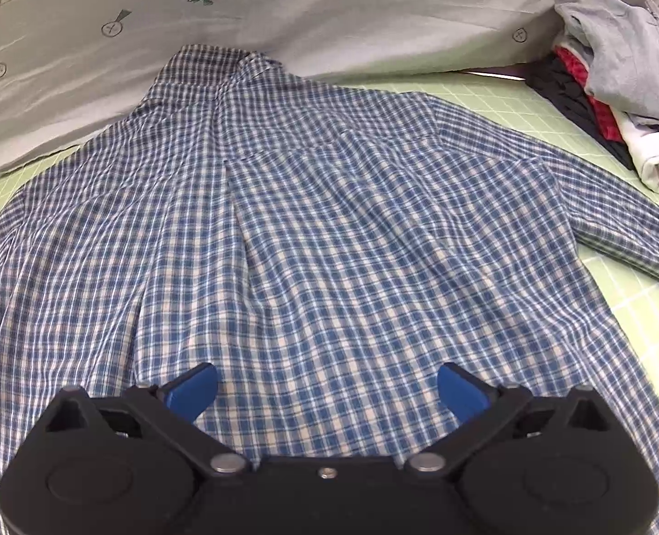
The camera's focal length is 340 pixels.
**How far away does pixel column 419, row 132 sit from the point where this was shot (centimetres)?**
~30.9 centimetres

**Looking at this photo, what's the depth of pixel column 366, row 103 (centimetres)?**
~34.2 centimetres

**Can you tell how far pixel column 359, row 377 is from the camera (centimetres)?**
~16.8 centimetres

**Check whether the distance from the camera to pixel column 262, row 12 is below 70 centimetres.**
yes

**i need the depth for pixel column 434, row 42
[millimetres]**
~361 millimetres

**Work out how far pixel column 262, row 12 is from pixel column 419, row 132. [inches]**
~9.6 inches

